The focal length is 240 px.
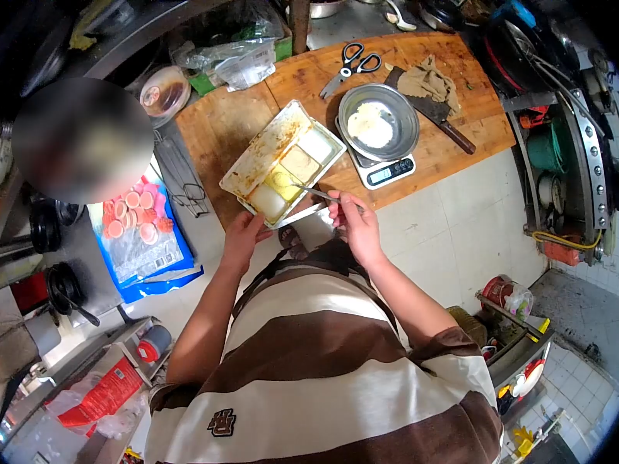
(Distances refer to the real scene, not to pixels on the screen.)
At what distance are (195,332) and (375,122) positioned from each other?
1.705 ft

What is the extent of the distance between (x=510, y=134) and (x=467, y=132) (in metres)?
0.207

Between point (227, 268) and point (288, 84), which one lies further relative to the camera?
point (288, 84)

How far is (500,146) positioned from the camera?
492 mm

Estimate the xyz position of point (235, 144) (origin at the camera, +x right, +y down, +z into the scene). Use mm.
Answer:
(-158, -192, 471)

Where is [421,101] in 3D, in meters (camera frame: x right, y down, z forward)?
(0.273, -0.318, 0.466)

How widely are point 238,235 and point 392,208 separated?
1.060 metres

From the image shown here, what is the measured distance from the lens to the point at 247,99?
460mm

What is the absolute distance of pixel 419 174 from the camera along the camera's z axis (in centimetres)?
49.7

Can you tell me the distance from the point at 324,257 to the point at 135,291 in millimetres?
625

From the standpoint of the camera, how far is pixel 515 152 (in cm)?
119.9

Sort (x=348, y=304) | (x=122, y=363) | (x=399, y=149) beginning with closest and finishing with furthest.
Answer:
(x=348, y=304)
(x=399, y=149)
(x=122, y=363)

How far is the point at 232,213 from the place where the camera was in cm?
49.0

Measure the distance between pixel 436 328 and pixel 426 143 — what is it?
408mm

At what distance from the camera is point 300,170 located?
1.518ft

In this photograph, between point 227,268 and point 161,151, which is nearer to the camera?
point 227,268

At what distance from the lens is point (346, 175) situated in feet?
1.611

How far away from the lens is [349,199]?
0.374 m

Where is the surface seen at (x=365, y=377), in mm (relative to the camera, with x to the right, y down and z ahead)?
(61, 152, 210)

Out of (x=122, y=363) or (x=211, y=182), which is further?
(x=122, y=363)

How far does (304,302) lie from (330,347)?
3.07 inches

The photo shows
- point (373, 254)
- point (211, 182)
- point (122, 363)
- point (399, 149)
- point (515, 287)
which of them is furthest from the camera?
point (515, 287)

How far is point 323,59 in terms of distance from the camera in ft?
1.485
